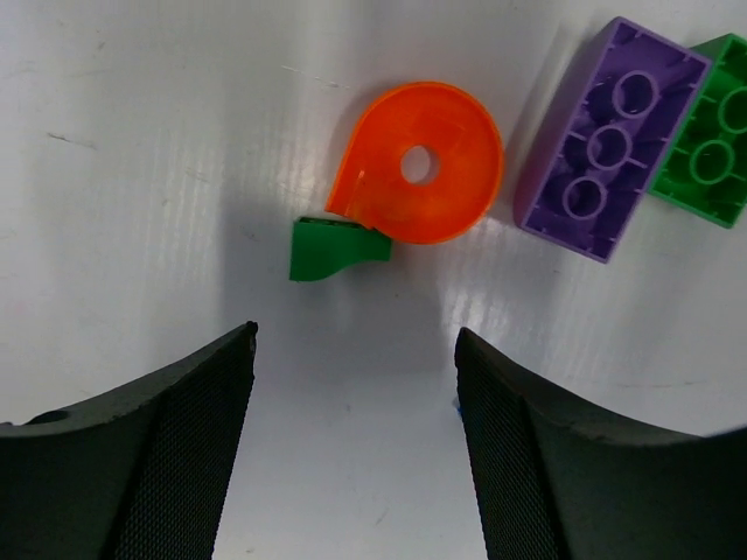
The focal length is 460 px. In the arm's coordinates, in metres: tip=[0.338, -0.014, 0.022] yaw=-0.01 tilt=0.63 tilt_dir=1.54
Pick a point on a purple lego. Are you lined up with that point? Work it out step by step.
Purple lego: pixel (623, 99)
Going straight down, the gripper lands at: (355, 319)
Error right in the picture ~ 0.082 m
Error up in the picture ~ 0.075 m
Picture right, in the arm's axes = (cos(yaw), sin(yaw)) = (cos(-0.01), sin(-0.01)) = (1.000, -0.010)
Picture up, in the arm's axes = (-sin(yaw), cos(yaw)) = (0.010, 1.000)
Move = error right * picture right + error up * picture up = 0.082 * (1.000, -0.010) + 0.075 * (0.010, 1.000) = (0.083, 0.074) m
New position = tip + move = (0.338, -0.014) + (0.083, 0.074) = (0.421, 0.060) m
Length of the move = sqrt(0.083**2 + 0.074**2) = 0.111 m
Lined up (within 0.02 m)? 0.111 >= 0.02, so no
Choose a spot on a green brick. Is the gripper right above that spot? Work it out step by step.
Green brick: pixel (702, 177)
Going straight down, the gripper lands at: (355, 319)
Error right in the picture ~ 0.108 m
Error up in the picture ~ 0.052 m
Picture right, in the arm's axes = (cos(yaw), sin(yaw)) = (cos(-0.01), sin(-0.01)) = (1.000, -0.010)
Picture up, in the arm's axes = (-sin(yaw), cos(yaw)) = (0.010, 1.000)
Move = error right * picture right + error up * picture up = 0.108 * (1.000, -0.010) + 0.052 * (0.010, 1.000) = (0.109, 0.051) m
New position = tip + move = (0.338, -0.014) + (0.109, 0.051) = (0.447, 0.037) m
Length of the move = sqrt(0.109**2 + 0.051**2) = 0.120 m
Lined up (within 0.02 m)? 0.120 >= 0.02, so no
